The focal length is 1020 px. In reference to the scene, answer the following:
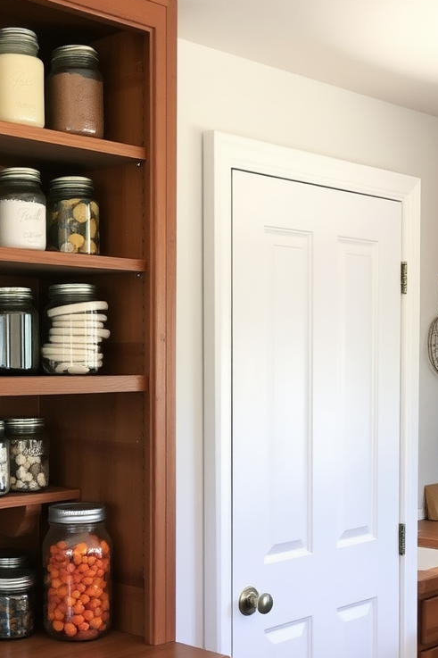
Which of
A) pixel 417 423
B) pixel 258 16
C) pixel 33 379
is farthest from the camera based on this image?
pixel 417 423

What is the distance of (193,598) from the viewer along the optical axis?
2.55m

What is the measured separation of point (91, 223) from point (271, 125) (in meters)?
0.81

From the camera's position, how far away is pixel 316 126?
3075 mm

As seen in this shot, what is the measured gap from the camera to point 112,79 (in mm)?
2430

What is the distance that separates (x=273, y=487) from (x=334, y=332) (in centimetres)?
48

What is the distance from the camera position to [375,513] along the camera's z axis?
3.01 metres

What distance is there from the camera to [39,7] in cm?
225

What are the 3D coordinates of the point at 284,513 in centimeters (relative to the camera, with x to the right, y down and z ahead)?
(17, 49, 272)

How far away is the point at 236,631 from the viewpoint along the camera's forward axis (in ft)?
8.42

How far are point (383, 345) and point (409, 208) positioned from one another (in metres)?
0.45

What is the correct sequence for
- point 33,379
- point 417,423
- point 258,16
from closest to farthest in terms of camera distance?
point 33,379 → point 258,16 → point 417,423

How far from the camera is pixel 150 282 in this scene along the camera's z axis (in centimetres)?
232

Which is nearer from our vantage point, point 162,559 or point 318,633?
point 162,559

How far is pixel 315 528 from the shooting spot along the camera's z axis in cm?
281

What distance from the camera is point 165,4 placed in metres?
2.37

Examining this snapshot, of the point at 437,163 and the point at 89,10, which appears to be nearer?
the point at 89,10

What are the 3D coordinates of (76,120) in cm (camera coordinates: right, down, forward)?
(-31, -45, 225)

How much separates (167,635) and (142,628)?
6 centimetres

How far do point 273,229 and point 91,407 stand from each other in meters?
0.69

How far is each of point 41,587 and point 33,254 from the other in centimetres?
81

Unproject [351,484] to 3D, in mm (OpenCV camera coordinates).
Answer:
(378, 447, 2932)
